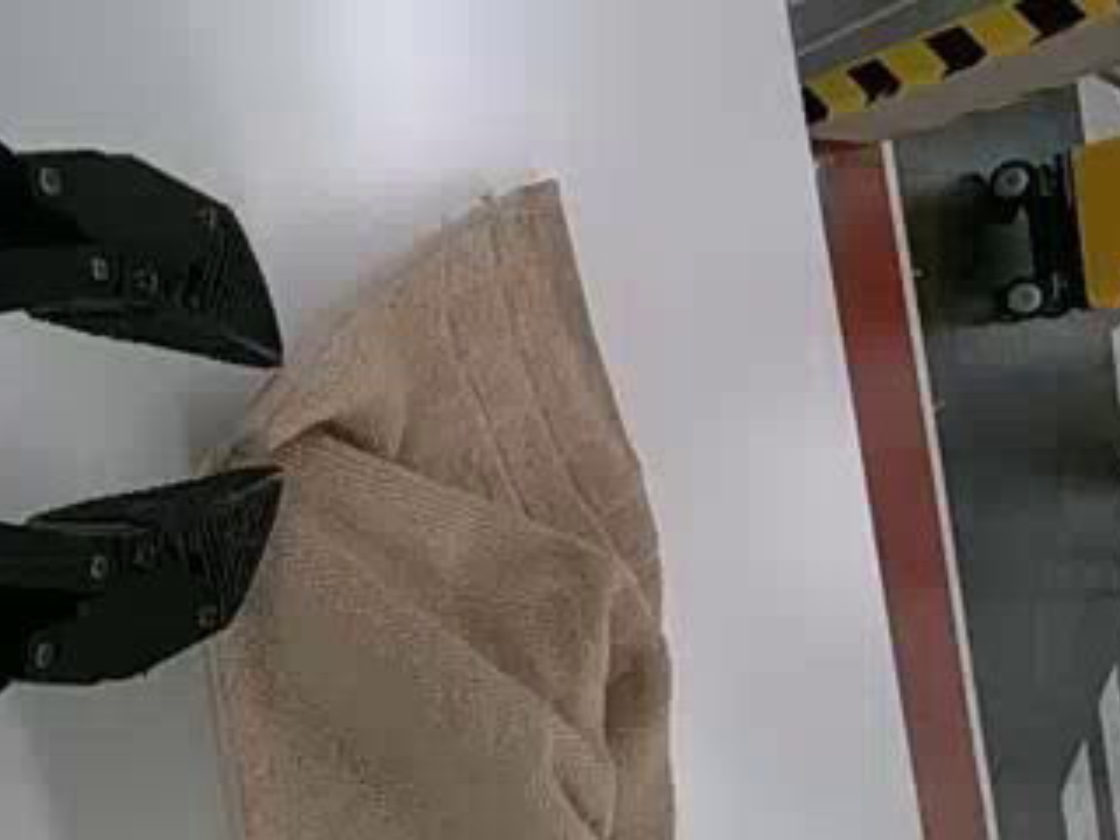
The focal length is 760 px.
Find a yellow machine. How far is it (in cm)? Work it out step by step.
Position in the image: (1114, 201)
Endpoints: (1087, 148), (1110, 307)
Size in pixels = √((1110 - 1087)² + (307 - 148)²) = 161 px
Actual size ≈ 69.8 cm
Depth = focal length × actual size / size in pixels = 760 × 69.8 / 161 = 329.5 cm
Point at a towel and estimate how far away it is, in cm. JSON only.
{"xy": [442, 652], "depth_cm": 26.2}
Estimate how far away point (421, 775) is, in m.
0.260
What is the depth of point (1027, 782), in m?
3.284
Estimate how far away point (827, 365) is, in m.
0.526
